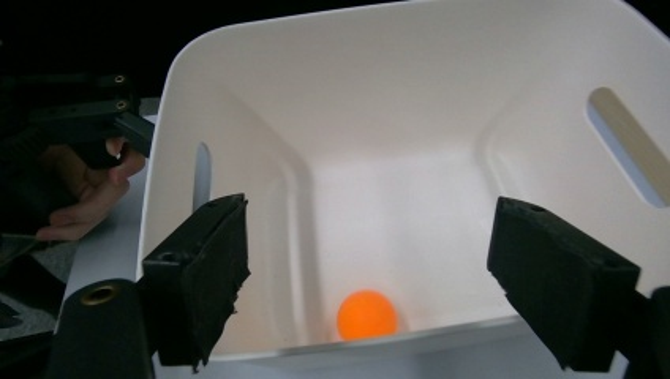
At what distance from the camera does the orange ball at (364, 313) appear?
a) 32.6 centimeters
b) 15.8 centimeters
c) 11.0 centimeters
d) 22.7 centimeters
d)
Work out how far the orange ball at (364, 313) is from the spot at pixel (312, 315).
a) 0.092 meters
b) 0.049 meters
b)
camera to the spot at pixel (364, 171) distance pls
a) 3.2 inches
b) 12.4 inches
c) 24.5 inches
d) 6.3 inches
b)
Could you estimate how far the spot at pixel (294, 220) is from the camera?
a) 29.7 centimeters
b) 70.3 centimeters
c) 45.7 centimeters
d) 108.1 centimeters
a)
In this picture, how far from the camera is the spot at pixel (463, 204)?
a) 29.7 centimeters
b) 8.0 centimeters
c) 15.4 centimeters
a)
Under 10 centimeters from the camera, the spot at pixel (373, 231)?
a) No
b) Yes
a)
